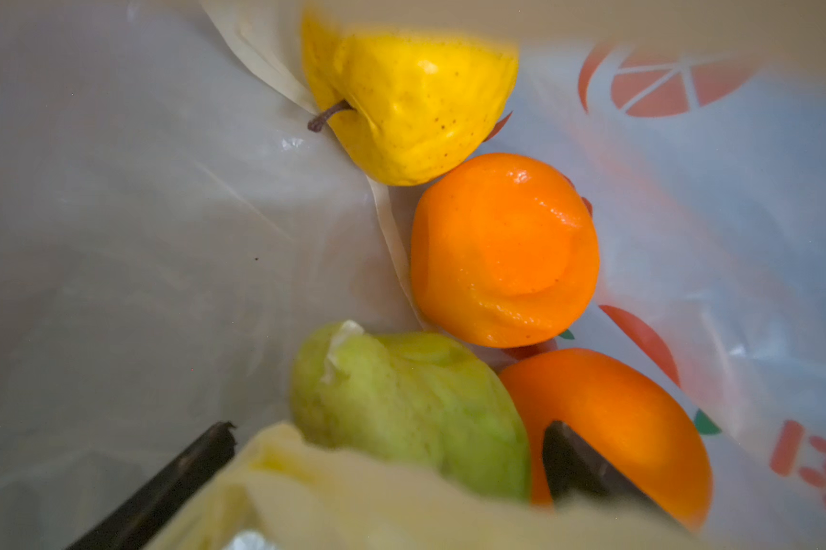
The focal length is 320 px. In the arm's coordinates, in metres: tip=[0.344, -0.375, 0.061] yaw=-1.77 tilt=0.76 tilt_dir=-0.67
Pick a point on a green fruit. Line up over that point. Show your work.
Green fruit: at (404, 403)
Spot straight below the gripper: (387, 443)
Offset right in the picture ~ -0.008 m (measured parallel to the ground, though from here the point appears right of the landing spot)
Offset up in the picture ~ 0.016 m
Picture right, in the arm's axes = (cos(yaw), sin(yaw)) = (cos(-1.77), sin(-1.77)) = (-0.198, -0.980)
Picture up, in the arm's axes = (-sin(yaw), cos(yaw)) = (0.980, -0.198)
Move = offset right * picture right + offset up * picture up = -0.008 * (-0.198, -0.980) + 0.016 * (0.980, -0.198) = (0.017, 0.005) m
Goal = tip + move = (0.344, -0.375) + (0.017, 0.005) = (0.361, -0.370) m
Length of the move = sqrt(0.017**2 + 0.005**2) = 0.018 m
Lined up already (within 0.02 m)? 0.018 < 0.02, so yes
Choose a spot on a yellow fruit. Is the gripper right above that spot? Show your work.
Yellow fruit: at (413, 104)
Spot straight below the gripper: (387, 443)
Offset right in the picture ~ 0.001 m
Offset up in the picture ~ 0.093 m
Picture right, in the arm's axes = (cos(yaw), sin(yaw)) = (cos(-1.77), sin(-1.77)) = (-0.198, -0.980)
Picture up, in the arm's axes = (-sin(yaw), cos(yaw)) = (0.980, -0.198)
Move = offset right * picture right + offset up * picture up = 0.001 * (-0.198, -0.980) + 0.093 * (0.980, -0.198) = (0.091, -0.019) m
Goal = tip + move = (0.344, -0.375) + (0.091, -0.019) = (0.435, -0.394) m
Length of the move = sqrt(0.091**2 + (-0.019)**2) = 0.093 m
Lined up (within 0.02 m)? 0.093 >= 0.02, so no
